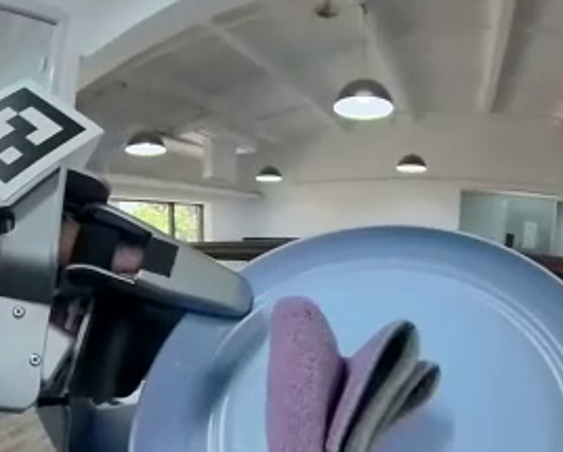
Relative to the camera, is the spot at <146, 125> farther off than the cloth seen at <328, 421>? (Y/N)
Y
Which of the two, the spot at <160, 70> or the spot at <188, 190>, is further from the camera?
the spot at <188, 190>
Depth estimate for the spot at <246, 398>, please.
0.6 feet
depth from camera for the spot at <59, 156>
0.5 feet
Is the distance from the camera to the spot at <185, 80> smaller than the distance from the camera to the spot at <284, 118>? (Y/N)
Y
